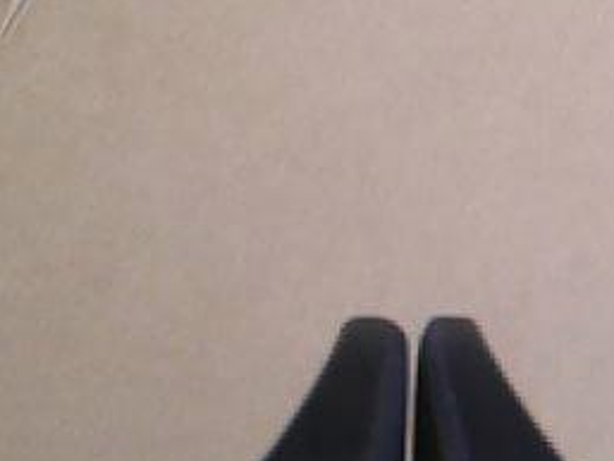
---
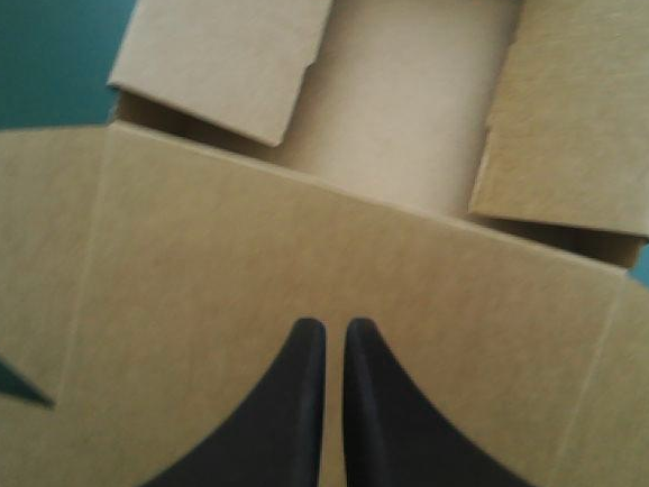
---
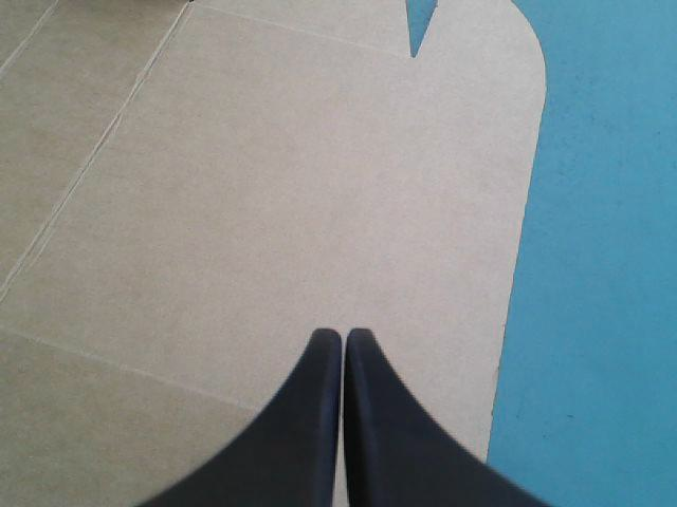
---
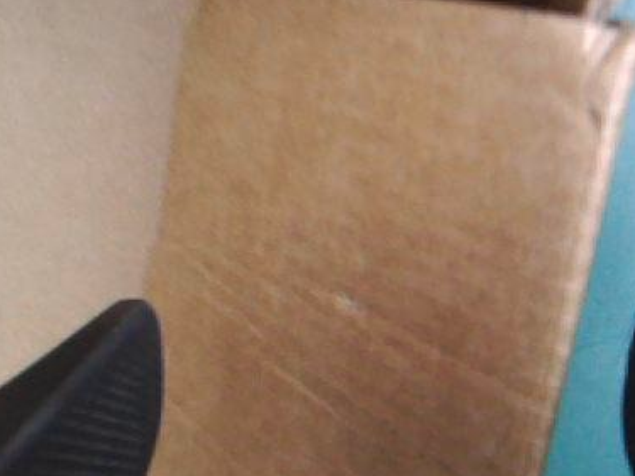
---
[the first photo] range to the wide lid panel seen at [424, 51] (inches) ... 14.1
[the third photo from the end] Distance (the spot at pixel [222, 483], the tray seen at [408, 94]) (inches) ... 14.5
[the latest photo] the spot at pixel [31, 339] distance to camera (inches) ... 9.6
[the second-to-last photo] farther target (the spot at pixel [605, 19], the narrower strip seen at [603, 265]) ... spot at pixel [605, 19]
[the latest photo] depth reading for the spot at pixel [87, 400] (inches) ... 3.9
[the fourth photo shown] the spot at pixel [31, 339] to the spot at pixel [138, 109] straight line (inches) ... 2.8
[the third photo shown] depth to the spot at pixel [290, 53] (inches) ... 15.7
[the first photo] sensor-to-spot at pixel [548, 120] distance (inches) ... 13.8
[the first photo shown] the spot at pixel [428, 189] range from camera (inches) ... 13.6
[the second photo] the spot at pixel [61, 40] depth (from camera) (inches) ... 16.6
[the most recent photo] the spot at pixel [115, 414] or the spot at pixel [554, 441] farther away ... spot at pixel [554, 441]
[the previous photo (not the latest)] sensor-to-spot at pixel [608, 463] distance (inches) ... 11.0
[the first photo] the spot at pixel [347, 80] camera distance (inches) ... 14.0
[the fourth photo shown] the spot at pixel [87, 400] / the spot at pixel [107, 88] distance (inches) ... 5.7
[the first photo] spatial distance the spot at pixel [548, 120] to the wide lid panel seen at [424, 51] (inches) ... 1.7
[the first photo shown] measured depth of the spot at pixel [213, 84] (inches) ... 14.1
